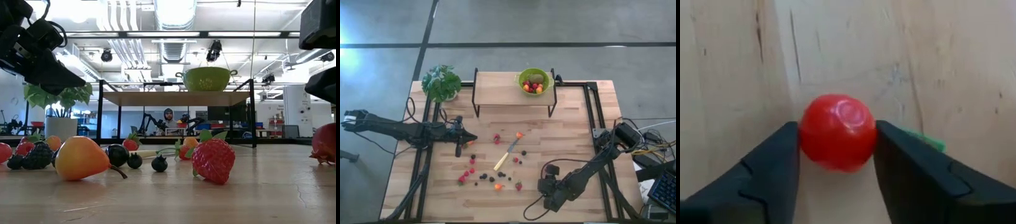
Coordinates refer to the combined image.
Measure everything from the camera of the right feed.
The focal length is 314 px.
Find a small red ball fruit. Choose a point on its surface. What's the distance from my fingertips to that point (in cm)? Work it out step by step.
Where the fingertips would meet: pixel (841, 137), depth ≈ 10.9 cm
Small red ball fruit: pixel (837, 133), depth ≈ 9.4 cm
Ahead = object depth - fingertip depth = 9.4 - 10.9 = -1.5 cm
Right of the fingertips ≈ -0.3 cm
Down from the fingertips ≈ -0.4 cm
Straight-line distance = √(ahead² + right² + down²) = √((-1.5)² + (-0.3)² + (-0.4)²) = 1.6 cm
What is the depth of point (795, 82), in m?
0.111
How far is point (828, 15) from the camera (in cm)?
11.5
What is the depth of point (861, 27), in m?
0.115
